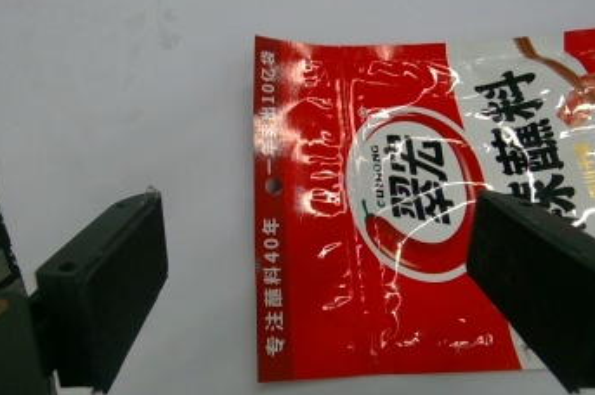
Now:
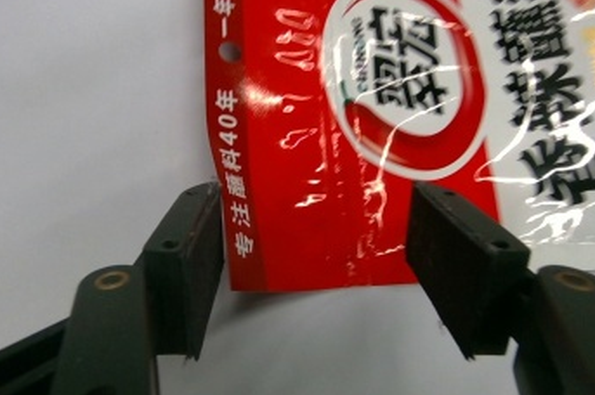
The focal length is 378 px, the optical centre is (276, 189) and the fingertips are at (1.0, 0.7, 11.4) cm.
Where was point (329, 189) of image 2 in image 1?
[353, 292]
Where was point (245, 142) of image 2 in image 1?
[284, 258]
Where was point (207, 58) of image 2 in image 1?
[256, 193]
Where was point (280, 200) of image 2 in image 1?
[311, 305]
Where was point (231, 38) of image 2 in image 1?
[274, 174]
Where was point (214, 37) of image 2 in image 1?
[261, 175]
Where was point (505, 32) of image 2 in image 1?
[504, 147]
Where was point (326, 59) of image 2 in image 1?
[350, 181]
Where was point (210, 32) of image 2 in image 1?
[258, 171]
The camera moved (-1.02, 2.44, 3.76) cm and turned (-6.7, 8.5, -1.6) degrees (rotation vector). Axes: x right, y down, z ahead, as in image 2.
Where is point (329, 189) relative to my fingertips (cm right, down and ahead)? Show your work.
Match in image 1: (353, 292)
Lens distortion: small
With the camera's turn undone = (353, 292) rotated by (6.7, -8.5, 1.6) degrees = (293, 246)
Parallax in y = 246 - 189 = 57 px
Pixels from centre = 246 - 189 = 57 px
Depth = (focal length · move down - pixels from centre · move ahead) / parallax = (378 · 2.44 - 57 · 3.76) / 57 = (922.32 - 214.32) / 57 = 708 / 57 = 12.4 cm
Right of the camera = (x - centre x) · depth / focal length = (329 - 276) · 12.4 / 378 = 1.7 cm
Down from the camera = (y - centre y) · depth / focal length = (189 - 189) · 12.4 / 378 = 0.0 cm
From the fingertips = (right, down, depth) - fingertips = (1.7, 0.0, 12.4) - (1.0, 0.7, 11.4) = (0.7, -0.7, 1.0) cm
Between the fingers? maybe
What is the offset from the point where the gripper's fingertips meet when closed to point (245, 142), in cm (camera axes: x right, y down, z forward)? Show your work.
Match in image 1: (284, 258)
Lens distortion: small
With the camera's turn undone = (284, 258) rotated by (6.7, -8.5, 1.6) degrees = (227, 213)
Parallax in y = 213 - 142 = 71 px
Pixels from centre = 213 - 189 = 24 px
Depth = (focal length · move down - pixels from centre · move ahead) / parallax = (378 · 2.44 - 24 · 3.76) / 71 = (922.32 - 90.24) / 71 = 832.08 / 71 = 11.7 cm
Right of the camera = (x - centre x) · depth / focal length = (245 - 276) · 11.7 / 378 = -1.0 cm
Down from the camera = (y - centre y) · depth / focal length = (142 - 189) · 11.7 / 378 = -1.5 cm
From the fingertips = (right, down, depth) - fingertips = (-1.0, -1.5, 11.7) - (1.0, 0.7, 11.4) = (-2.0, -2.2, 0.3) cm
Between the fingers? no
